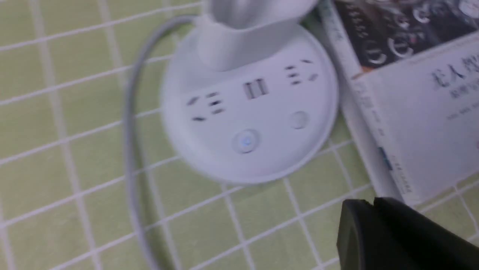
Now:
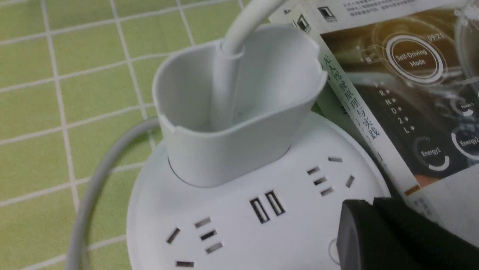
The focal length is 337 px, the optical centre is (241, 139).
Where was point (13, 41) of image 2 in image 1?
out of view
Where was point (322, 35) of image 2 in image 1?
out of view
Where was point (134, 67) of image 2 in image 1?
out of view
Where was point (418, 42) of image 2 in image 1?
out of view
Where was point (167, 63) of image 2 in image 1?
out of view
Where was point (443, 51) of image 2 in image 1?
out of view
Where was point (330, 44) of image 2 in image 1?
out of view
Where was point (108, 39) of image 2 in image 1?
out of view
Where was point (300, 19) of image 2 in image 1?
out of view
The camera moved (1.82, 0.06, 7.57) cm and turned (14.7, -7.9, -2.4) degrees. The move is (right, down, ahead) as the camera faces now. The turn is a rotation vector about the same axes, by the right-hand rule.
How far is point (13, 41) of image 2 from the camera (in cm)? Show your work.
Same point in image 1: out of view, so can't triangulate
Depth by eye ≈ 24.0 cm
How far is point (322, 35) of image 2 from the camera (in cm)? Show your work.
Same point in image 1: out of view, so can't triangulate
Depth by eye ≈ 21.3 cm
